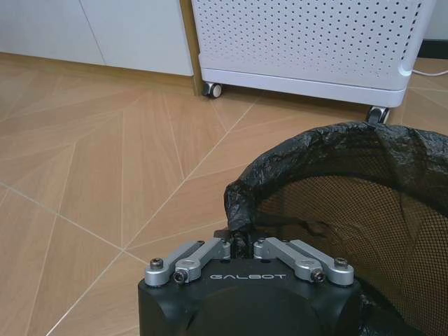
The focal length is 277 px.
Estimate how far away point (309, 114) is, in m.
0.76
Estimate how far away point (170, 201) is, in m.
0.59
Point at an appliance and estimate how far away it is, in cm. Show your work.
Pixel: (301, 42)
Edges: (199, 61), (415, 61)
Size in pixels = 415 - 199 = 216 px
Real size: about 53.9 cm
Distance = focal length * real size / size in pixels = 277 * 53.9 / 216 = 69.1 cm
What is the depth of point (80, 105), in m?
0.98
